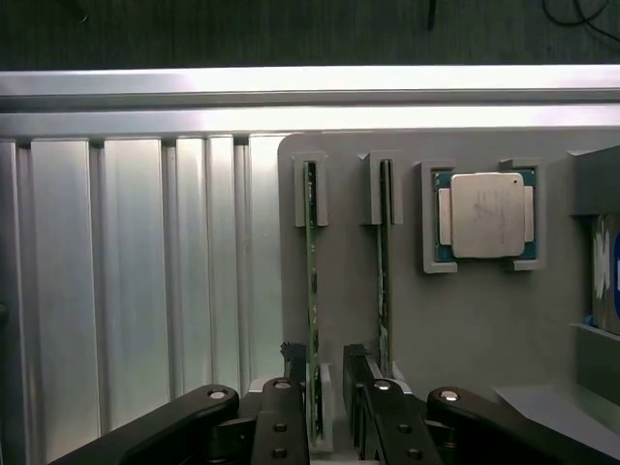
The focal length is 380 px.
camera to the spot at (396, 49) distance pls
41.2 inches.

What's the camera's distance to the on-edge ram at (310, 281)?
7.3 inches.

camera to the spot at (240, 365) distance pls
8.4 inches.

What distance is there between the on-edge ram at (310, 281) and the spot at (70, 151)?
5.9 inches.

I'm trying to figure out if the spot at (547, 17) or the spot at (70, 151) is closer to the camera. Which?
The spot at (70, 151).

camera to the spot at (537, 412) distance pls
7.3 inches.

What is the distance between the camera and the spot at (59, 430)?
8.3 inches.

